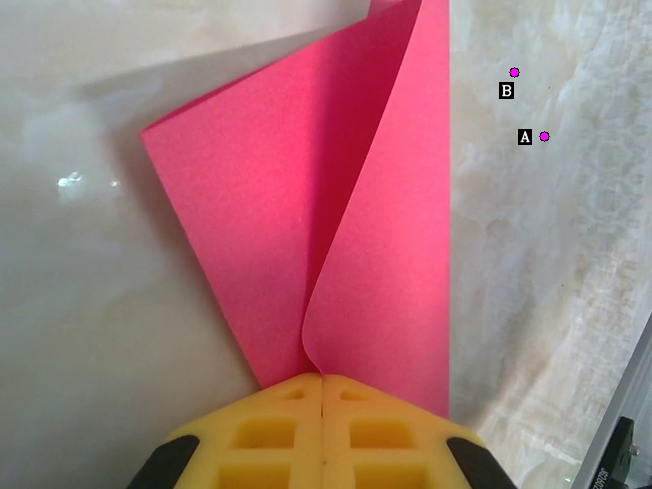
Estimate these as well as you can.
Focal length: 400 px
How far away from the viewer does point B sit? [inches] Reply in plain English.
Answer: Its depth is about 6 inches.
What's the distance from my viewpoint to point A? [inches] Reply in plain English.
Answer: That's 7 inches.
